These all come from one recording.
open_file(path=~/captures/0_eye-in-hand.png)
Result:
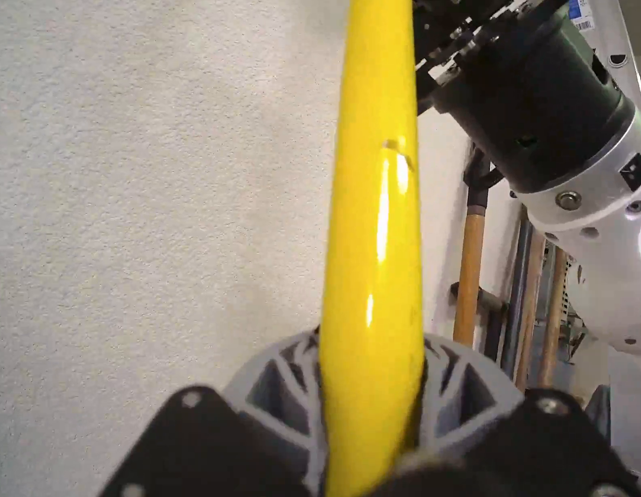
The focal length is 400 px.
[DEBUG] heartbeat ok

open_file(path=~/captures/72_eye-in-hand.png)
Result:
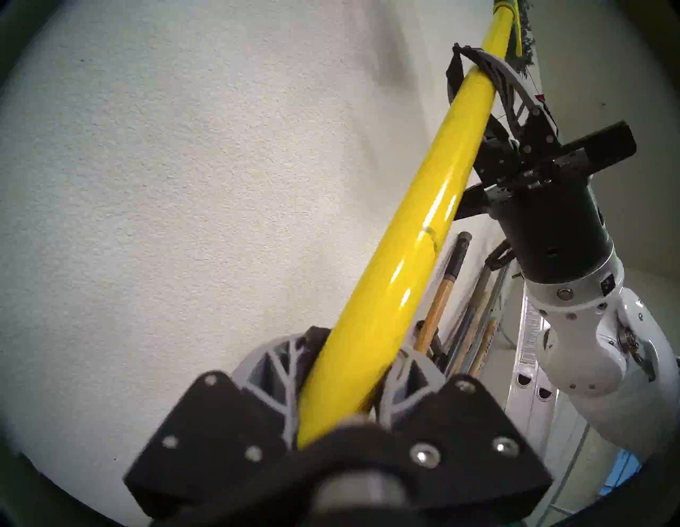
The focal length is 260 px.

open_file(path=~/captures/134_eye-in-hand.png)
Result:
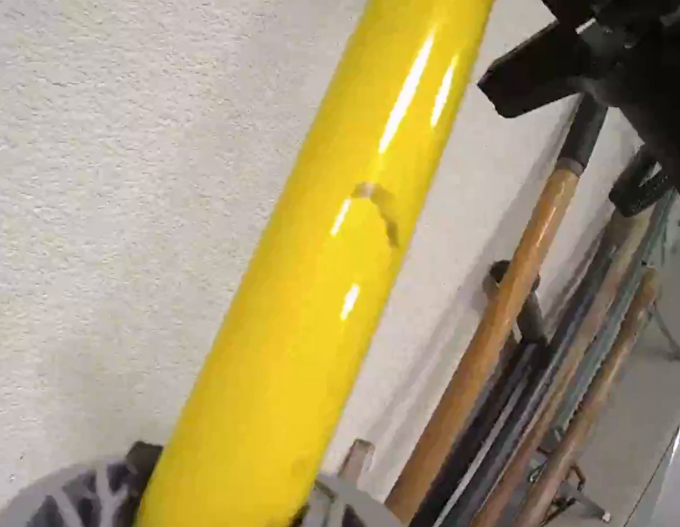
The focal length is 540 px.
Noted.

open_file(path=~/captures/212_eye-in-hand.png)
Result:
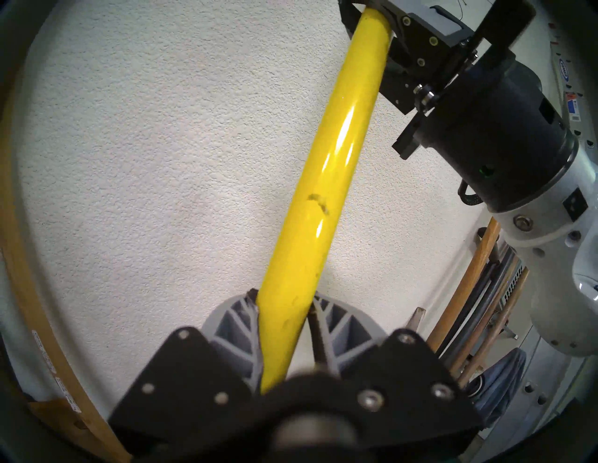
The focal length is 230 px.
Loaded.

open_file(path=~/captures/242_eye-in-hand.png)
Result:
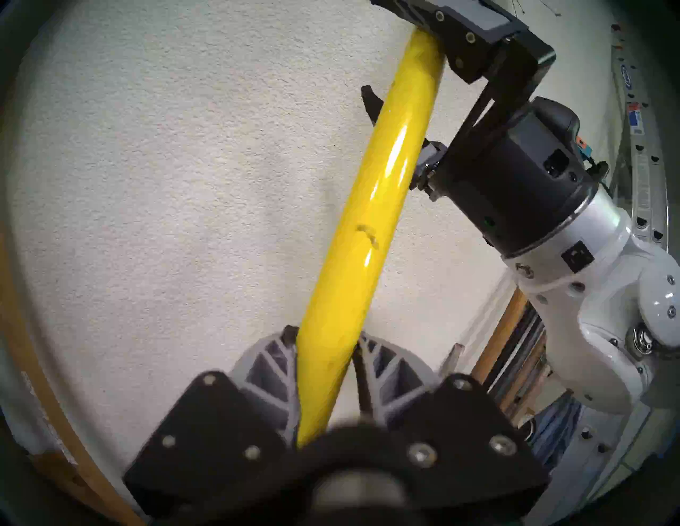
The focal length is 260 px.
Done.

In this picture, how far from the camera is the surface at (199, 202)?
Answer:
The depth is 9.4 inches.
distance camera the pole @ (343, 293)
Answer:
It's 4.1 inches away.
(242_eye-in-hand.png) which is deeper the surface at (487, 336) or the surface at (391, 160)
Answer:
The surface at (487, 336) is farther.
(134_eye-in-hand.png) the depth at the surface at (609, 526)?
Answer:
101.3 inches or so.
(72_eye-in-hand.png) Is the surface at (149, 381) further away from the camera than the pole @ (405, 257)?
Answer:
yes
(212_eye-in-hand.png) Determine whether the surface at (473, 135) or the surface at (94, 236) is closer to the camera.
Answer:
That would be the surface at (473, 135).
